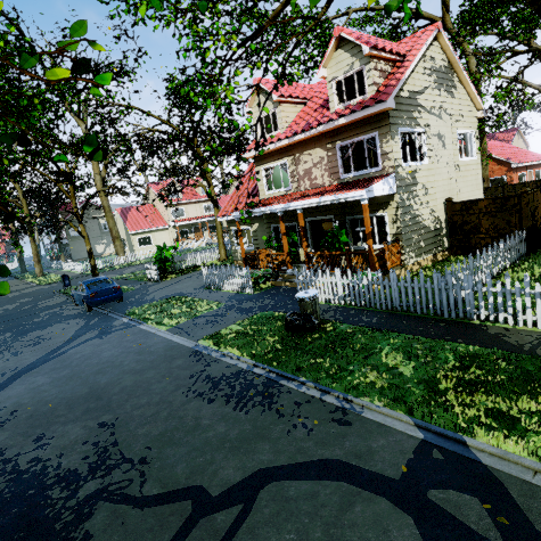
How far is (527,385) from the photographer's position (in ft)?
19.2

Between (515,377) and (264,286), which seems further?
(264,286)

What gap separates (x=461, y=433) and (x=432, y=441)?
455 mm

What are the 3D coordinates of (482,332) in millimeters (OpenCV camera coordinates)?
(4723, 1353, 8061)

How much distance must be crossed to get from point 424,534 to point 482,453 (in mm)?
1566

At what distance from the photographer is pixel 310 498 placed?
4544mm

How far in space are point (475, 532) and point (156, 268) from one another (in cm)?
2163

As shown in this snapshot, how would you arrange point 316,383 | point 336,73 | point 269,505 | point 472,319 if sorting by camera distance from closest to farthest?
point 269,505 → point 316,383 → point 472,319 → point 336,73

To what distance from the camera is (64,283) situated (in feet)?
85.7

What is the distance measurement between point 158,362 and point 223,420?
3.97 meters

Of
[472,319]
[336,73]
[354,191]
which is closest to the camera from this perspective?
[472,319]

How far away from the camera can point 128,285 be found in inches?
958

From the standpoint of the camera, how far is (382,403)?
20.6ft

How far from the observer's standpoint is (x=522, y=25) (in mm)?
22158

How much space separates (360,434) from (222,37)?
23.1 ft

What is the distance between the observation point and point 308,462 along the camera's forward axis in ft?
16.9

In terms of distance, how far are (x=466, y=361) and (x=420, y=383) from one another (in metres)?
1.15

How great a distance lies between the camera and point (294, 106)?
17.3 meters

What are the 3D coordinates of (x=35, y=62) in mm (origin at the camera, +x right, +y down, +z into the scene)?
(-1434, -1281, 2227)

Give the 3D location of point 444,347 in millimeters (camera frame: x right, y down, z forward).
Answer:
(3681, 1617, 7657)

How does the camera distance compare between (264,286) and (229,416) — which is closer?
(229,416)

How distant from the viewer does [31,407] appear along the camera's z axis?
334 inches

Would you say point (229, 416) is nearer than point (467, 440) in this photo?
No
